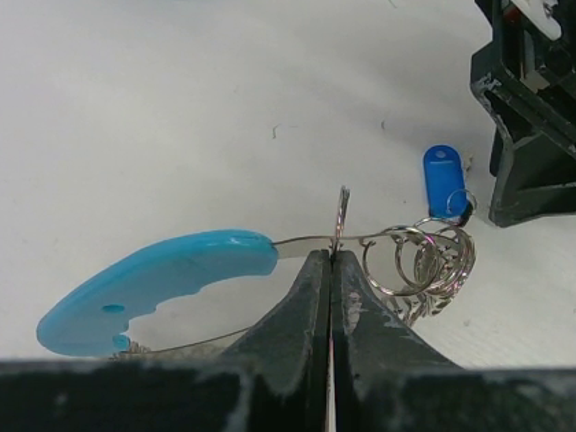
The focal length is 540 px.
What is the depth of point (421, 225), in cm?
30.3
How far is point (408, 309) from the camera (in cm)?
28.0
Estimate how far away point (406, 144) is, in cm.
32.7
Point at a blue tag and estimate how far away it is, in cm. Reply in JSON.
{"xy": [443, 165], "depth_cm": 31.6}
